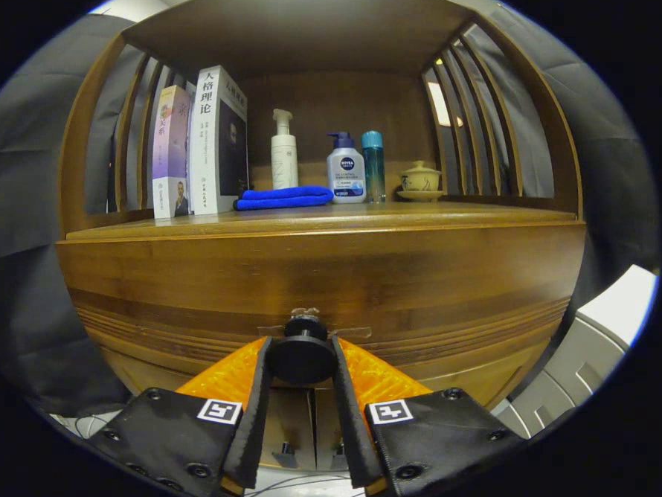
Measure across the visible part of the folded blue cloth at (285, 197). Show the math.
Physical size ≈ 13.9 cm
Edges: (235, 201), (333, 194)
Size in the image = sqrt((333 - 235)^2 + (201 - 194)^2) = 98 px
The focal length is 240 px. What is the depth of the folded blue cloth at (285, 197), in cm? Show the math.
Distance from the camera = focal length * physical size / size in the image = 240 * 13.9 / 98 = 34.0 cm
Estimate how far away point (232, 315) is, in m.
0.153
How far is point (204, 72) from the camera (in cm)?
26.0
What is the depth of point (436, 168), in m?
0.462
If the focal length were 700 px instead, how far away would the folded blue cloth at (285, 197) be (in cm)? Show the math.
Distance from the camera = focal length * physical size / size in the image = 700 * 13.9 / 98 = 99.3 cm
